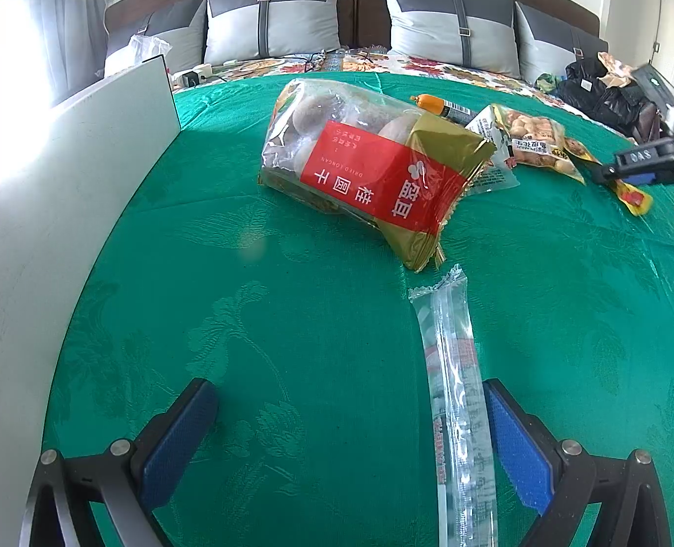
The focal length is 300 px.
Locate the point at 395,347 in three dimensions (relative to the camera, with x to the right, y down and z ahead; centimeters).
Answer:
(2.4, 3.0, 11.8)

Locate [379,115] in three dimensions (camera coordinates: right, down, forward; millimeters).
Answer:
(18, -69, 117)

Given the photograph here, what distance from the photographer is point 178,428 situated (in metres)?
0.075

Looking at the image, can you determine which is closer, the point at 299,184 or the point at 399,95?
the point at 299,184

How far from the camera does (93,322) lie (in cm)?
12.7

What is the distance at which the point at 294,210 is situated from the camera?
17.5 centimetres

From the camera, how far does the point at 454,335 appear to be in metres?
0.106

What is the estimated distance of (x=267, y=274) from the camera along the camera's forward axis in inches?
5.70

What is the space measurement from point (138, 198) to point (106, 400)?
0.534 feet

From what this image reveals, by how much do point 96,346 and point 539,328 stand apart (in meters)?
0.224

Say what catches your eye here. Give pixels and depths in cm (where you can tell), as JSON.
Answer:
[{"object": "white board", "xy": [45, 203]}, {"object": "red label", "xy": [369, 174], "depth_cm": 12.2}, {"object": "long clear stick wrapper", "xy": [457, 428]}]

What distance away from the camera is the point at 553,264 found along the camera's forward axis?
147 millimetres

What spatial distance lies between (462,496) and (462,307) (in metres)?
0.071

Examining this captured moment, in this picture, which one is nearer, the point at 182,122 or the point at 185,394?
the point at 185,394

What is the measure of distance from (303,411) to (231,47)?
127.1 cm

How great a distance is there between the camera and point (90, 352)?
0.380 ft

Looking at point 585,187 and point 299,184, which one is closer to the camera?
point 299,184

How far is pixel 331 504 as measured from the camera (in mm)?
80
